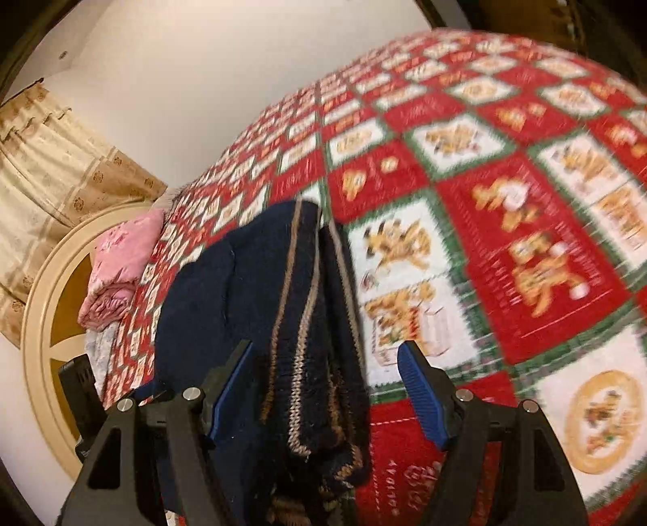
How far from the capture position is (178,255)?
20.52 inches

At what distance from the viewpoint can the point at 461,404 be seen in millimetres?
65

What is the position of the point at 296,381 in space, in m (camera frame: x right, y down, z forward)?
(-0.015, 0.051, 0.116)

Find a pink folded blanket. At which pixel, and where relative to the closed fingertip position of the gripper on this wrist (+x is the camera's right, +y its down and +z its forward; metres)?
[117,267], offset (-0.820, -0.080, 0.591)

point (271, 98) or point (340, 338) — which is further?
point (271, 98)

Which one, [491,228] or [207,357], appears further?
[207,357]

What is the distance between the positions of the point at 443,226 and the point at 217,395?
6.58 inches

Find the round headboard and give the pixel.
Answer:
[45,308]

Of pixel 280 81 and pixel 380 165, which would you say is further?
pixel 280 81

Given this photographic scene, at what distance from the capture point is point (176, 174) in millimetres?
1590

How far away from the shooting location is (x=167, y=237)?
0.781 m

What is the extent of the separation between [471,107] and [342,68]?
34.11 inches

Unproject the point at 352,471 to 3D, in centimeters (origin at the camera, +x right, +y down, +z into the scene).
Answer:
(1.3, 9.5, 9.5)

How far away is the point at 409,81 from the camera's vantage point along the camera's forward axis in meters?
0.309

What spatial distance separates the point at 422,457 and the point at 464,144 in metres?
0.242

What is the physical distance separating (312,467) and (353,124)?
1.276 feet

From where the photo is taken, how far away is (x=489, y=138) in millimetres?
164

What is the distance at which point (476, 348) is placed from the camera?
0.358 ft

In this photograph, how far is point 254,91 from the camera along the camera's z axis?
138.0cm
